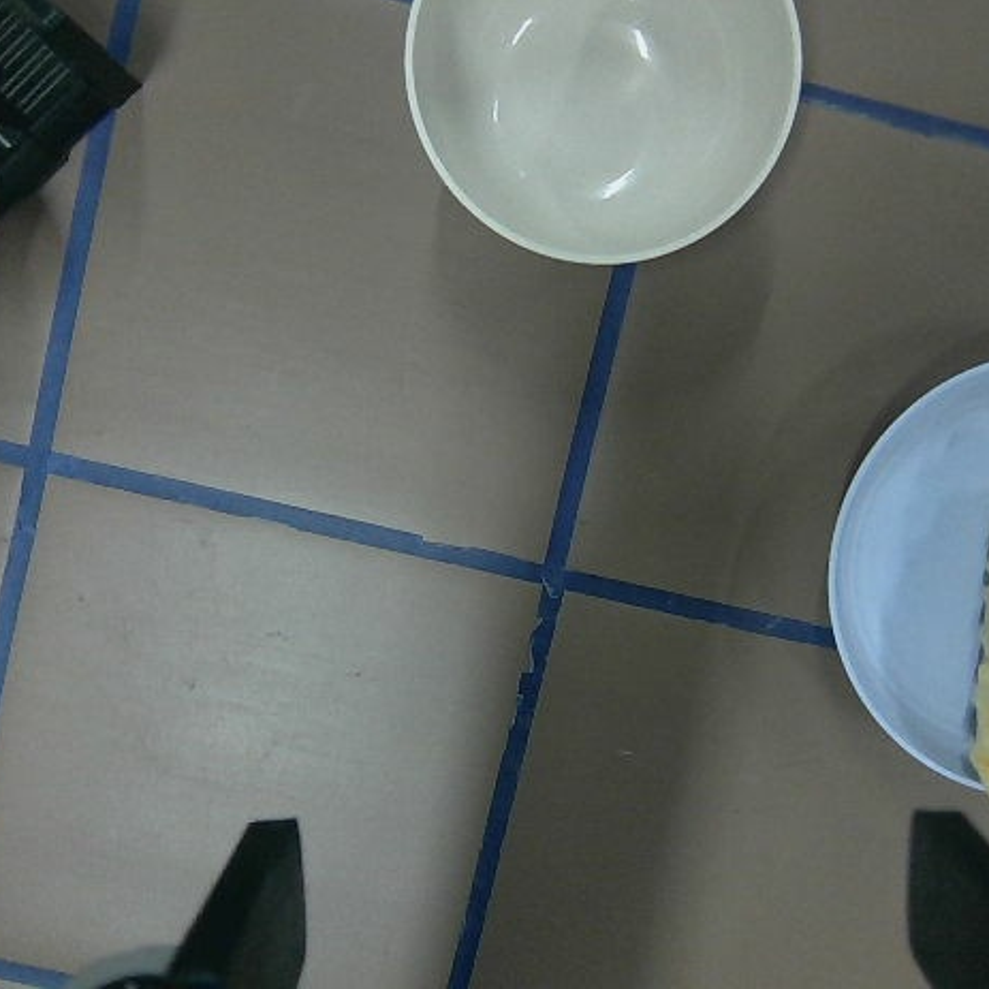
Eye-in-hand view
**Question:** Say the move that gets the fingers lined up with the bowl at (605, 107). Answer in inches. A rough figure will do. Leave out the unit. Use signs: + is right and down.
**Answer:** [+1, -7]

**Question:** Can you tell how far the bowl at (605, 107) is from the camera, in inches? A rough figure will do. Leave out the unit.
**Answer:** 17

